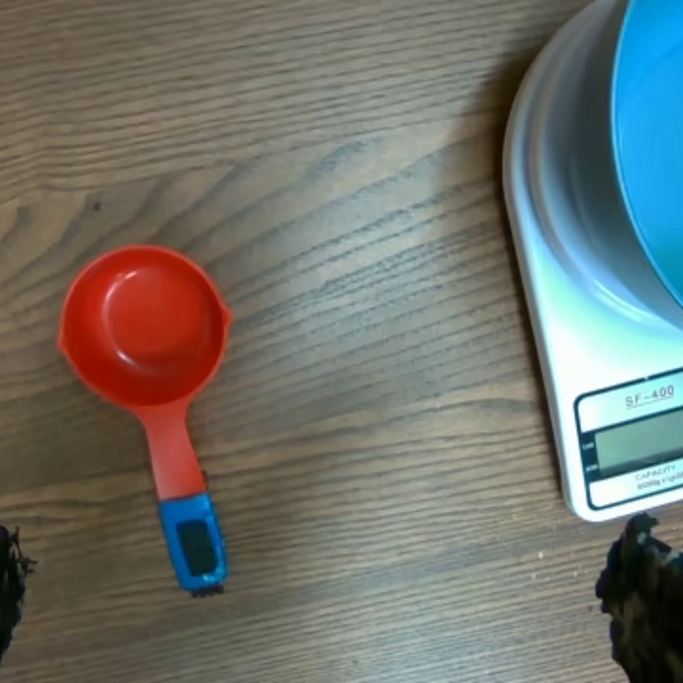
Q1. After exchanging the two side halves of this picture, would the left half contain the blue handle? Return JSON.
A1. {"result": "no"}

Q2. After turning this image 90 degrees to the left, is the blue handle in the top or bottom half? Return JSON.
A2. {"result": "bottom"}

